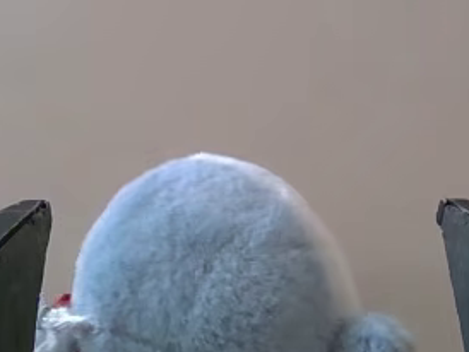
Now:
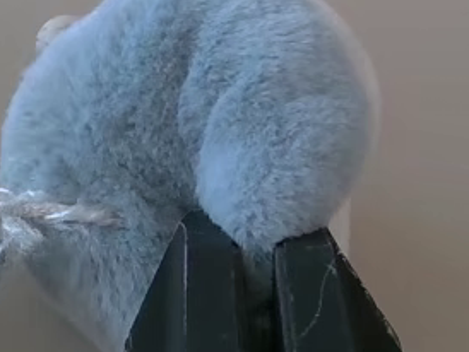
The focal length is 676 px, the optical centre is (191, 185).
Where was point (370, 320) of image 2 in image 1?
on the gripper
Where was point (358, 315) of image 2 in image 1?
on the gripper
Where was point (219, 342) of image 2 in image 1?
on the gripper
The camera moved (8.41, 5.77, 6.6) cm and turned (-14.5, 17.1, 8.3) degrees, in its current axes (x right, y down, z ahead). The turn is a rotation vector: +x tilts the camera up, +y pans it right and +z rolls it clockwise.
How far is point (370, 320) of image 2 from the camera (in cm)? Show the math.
Same point in image 1: it moves with the camera, so can't triangulate
Depth ≈ 9.7 cm
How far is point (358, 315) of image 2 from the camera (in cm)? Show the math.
Same point in image 1: it moves with the camera, so can't triangulate
Depth ≈ 9.6 cm
